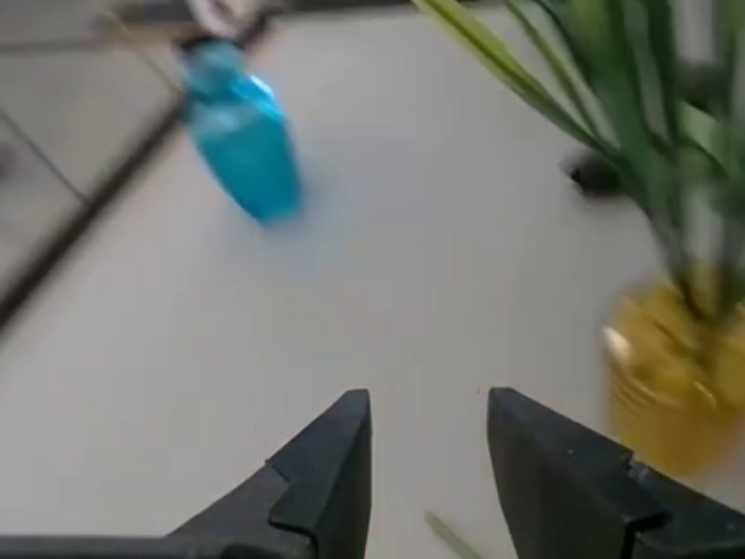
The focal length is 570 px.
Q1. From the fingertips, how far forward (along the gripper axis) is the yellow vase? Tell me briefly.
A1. About 0.115 m along the axis.

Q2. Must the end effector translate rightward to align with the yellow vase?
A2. yes

